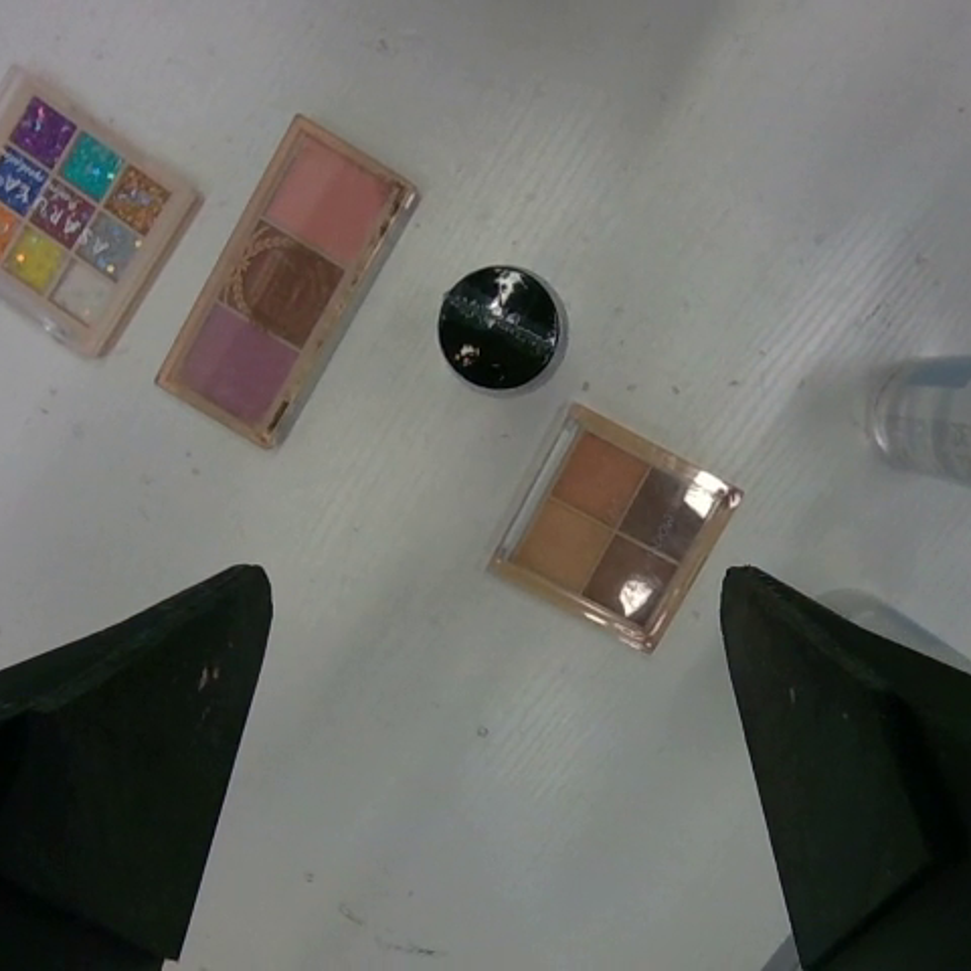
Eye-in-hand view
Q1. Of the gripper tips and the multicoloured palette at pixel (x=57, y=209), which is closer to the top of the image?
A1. The multicoloured palette at pixel (x=57, y=209)

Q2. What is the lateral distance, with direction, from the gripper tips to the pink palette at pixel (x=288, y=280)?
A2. Left: 2.9 in

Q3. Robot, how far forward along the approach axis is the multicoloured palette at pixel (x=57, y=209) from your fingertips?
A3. 6.6 in

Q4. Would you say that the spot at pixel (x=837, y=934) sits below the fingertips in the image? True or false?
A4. True

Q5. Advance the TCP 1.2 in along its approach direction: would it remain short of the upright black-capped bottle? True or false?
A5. True

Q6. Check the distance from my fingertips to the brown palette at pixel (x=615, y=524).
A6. 5.3 in

